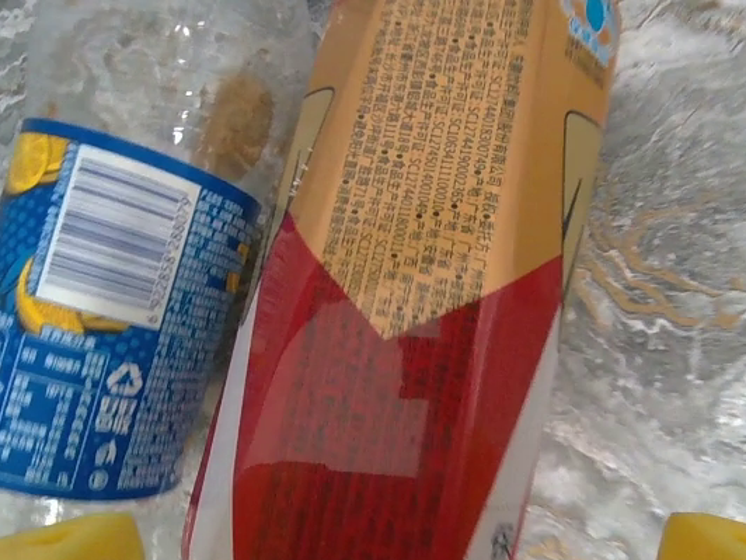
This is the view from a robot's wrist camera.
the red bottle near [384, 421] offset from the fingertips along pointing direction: 1 cm
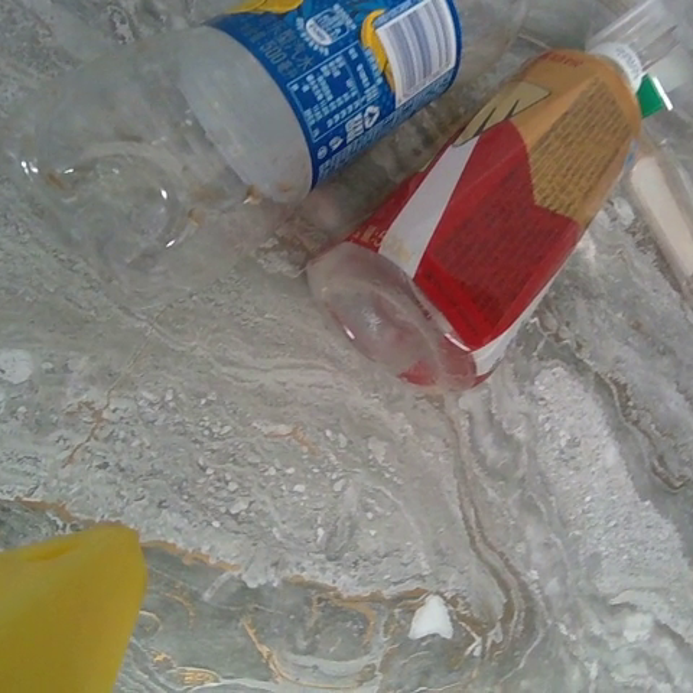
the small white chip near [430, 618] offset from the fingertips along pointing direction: 9 cm
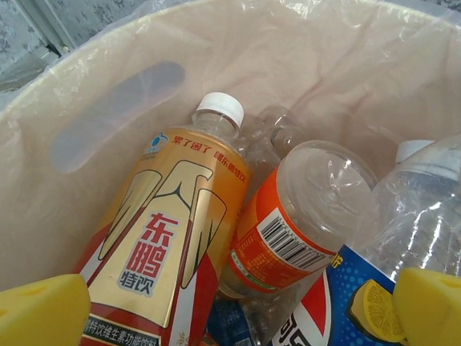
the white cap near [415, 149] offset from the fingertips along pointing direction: 8 cm
